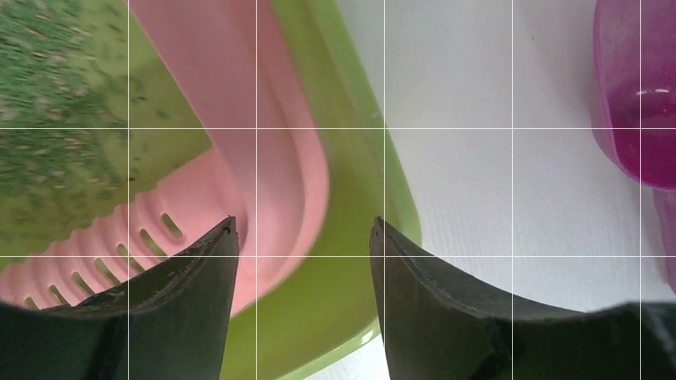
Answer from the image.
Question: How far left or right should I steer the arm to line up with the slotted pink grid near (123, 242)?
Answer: 10.9 cm left

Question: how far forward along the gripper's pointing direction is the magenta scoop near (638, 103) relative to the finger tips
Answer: 7.2 cm

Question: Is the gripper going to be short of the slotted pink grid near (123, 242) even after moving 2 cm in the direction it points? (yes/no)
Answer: yes

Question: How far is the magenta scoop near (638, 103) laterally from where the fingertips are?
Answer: 17.3 cm right

